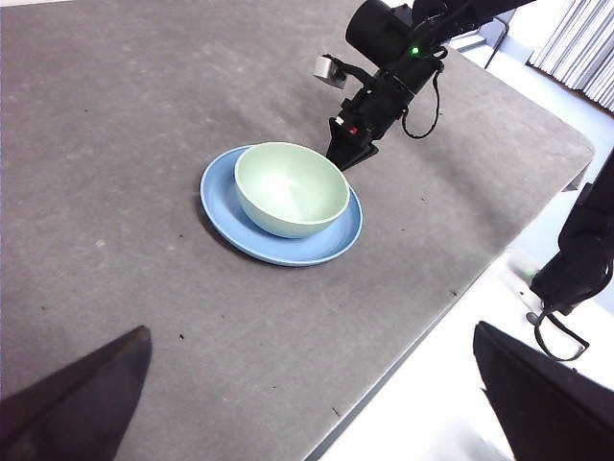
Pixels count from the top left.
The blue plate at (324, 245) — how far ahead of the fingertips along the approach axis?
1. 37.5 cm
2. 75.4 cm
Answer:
1
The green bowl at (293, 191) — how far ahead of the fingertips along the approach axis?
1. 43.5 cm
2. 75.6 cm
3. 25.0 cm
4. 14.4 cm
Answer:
1
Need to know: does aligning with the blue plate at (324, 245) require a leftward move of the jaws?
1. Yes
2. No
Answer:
2
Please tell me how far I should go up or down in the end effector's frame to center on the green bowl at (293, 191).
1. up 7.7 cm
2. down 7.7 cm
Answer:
2
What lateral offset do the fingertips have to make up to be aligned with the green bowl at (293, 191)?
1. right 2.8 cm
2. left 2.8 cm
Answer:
2
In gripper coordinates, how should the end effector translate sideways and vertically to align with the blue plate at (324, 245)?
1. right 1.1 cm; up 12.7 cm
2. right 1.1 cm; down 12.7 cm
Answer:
2
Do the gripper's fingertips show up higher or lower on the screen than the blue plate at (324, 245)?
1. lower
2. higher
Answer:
1
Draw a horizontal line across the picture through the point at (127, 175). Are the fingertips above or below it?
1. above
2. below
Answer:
2
